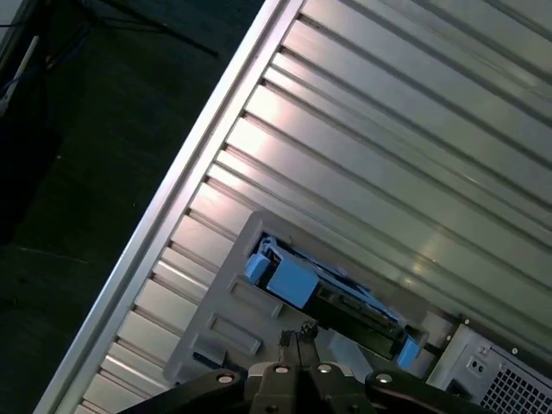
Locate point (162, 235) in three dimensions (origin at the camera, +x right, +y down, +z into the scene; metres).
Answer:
(-0.121, 0.027, 0.364)

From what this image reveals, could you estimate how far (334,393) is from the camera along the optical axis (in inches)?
3.79

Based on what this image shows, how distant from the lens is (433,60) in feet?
1.188

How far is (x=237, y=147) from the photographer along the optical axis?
363 millimetres

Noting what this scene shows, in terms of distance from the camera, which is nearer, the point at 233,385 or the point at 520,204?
the point at 233,385

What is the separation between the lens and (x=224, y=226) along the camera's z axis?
0.365 meters

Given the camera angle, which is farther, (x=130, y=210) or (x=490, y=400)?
(x=130, y=210)

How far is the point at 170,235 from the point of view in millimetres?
365

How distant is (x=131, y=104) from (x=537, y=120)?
113.4 centimetres

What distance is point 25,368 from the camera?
1.172 meters

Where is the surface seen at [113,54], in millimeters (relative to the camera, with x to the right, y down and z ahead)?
(-553, -530, 1148)

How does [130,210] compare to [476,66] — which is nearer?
[476,66]

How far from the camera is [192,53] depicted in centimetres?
115.1

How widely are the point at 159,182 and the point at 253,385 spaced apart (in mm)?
1126

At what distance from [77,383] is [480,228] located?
1.542 feet

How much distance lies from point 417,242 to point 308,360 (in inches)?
11.00

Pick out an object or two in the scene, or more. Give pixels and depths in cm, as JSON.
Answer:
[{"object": "disk", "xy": [336, 297], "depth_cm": 21.3}]

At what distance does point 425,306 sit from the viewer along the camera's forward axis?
37.0cm
